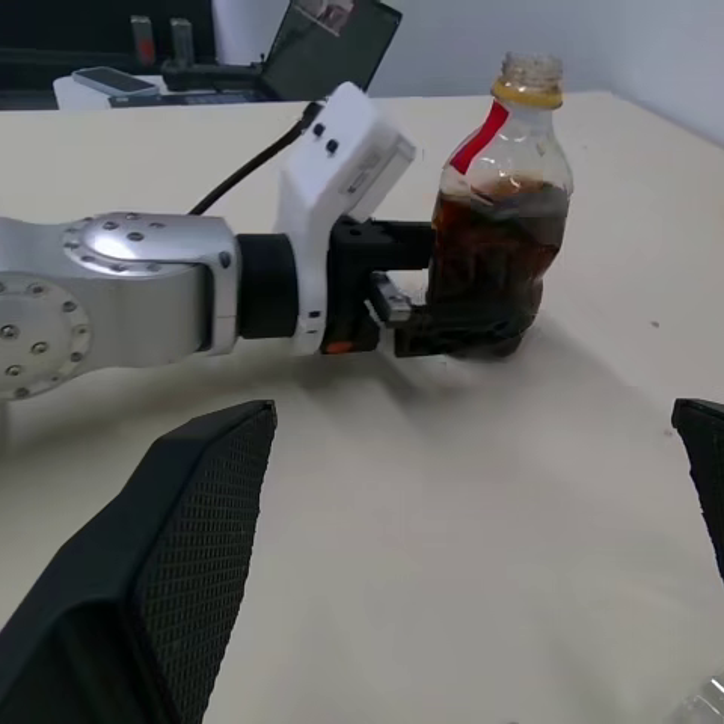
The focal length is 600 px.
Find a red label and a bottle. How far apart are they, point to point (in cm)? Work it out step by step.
Red label: at (468, 154), depth ~ 27.3 cm
Bottle: at (507, 180), depth ~ 26.8 cm
Gap in the image plane ~ 2.2 cm
Depth gap = 27.3 - 26.8 = 0.5 cm
Distance = sqrt(gap in the image plane**2 + depth gap**2) = sqrt(2.2**2 + 0.5**2) = 2.3 cm
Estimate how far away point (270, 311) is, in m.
0.259
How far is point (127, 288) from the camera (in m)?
0.221
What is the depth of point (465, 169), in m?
0.271
